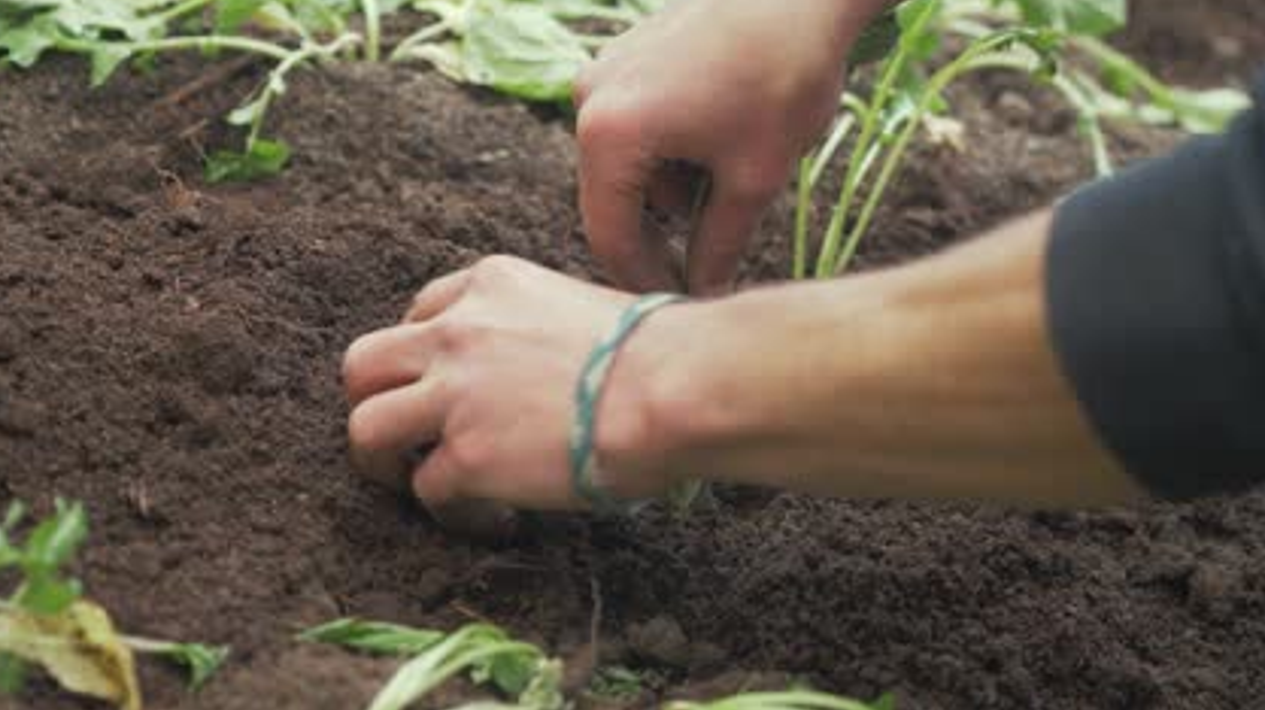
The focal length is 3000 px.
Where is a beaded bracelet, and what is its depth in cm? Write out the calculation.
Pixel: (593, 402)
Edge pixels: (580, 496), (635, 301)
Size in pixels = √((635 - 580)² + (496 - 301)²) = 203 px
Real size ≈ 6.5 cm
Depth = focal length · real size / size in pixels = 3000 · 6.5 / 203 = 96.1 cm
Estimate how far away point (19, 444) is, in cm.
107.0
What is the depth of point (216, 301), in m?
1.163
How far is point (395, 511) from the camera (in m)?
1.082
